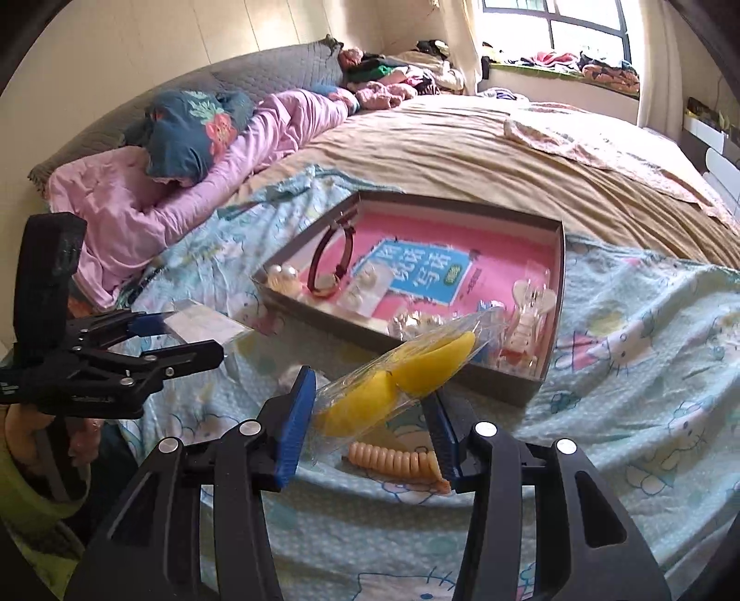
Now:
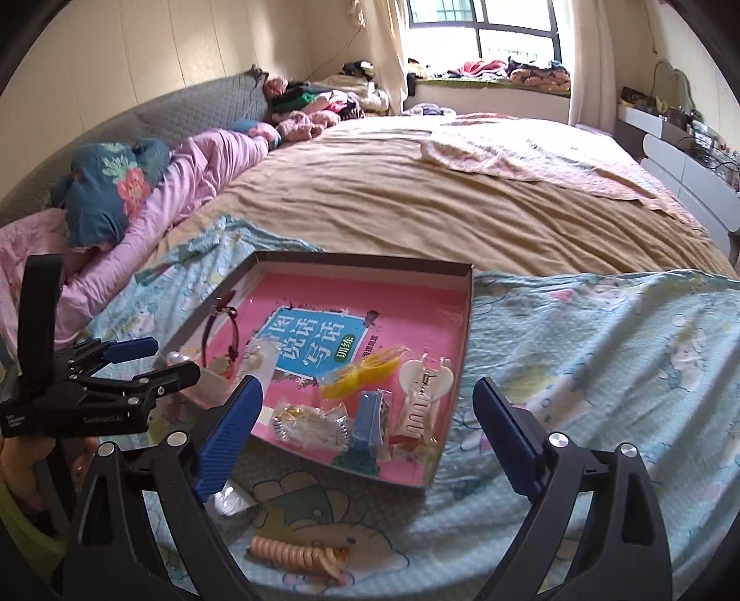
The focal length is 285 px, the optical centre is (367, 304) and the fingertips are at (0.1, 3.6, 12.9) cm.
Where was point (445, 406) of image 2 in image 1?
[548, 323]
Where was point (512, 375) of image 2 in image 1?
[595, 314]
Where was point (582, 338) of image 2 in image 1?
[649, 298]
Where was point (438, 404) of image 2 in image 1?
[544, 318]
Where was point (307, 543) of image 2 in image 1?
[411, 449]
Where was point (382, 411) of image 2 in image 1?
[498, 317]
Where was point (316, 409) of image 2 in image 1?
[433, 316]
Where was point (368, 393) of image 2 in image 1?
[484, 304]
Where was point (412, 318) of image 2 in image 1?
[510, 259]
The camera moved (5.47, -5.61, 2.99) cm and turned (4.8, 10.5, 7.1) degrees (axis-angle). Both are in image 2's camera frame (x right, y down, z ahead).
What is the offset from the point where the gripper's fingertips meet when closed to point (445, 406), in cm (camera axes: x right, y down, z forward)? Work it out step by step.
Same point in image 1: (548, 323)
Lens distortion: too large to triangulate
Depth by eye ≈ 18.4 cm
Right of the camera ≈ 5.4 cm
Down from the camera ≈ 7.1 cm
From the fingertips = (right, down, depth) - fingertips = (5.4, 7.1, 18.4) - (0.1, 3.6, 12.9) = (5.3, 3.5, 5.5) cm
If I closed now, would that point be between the fingertips? no
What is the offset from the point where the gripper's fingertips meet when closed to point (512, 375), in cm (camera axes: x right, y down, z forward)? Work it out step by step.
Same point in image 1: (595, 314)
Lens distortion: too large to triangulate
Depth by eye ≈ 21.3 cm
Right of the camera ≈ 12.2 cm
Down from the camera ≈ 6.0 cm
From the fingertips = (right, down, depth) - fingertips = (12.2, 6.0, 21.3) - (0.1, 3.6, 12.9) = (12.1, 2.4, 8.4) cm
If I closed now, would that point be between the fingertips? no
